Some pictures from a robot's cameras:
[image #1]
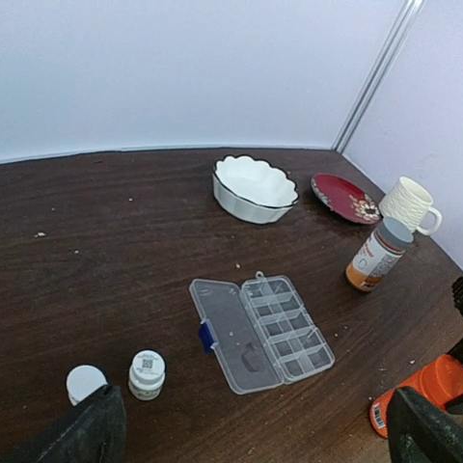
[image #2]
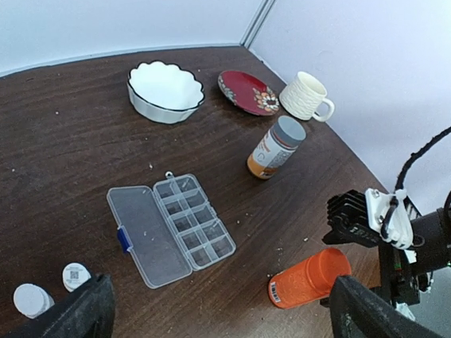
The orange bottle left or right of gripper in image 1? right
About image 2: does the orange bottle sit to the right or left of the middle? right
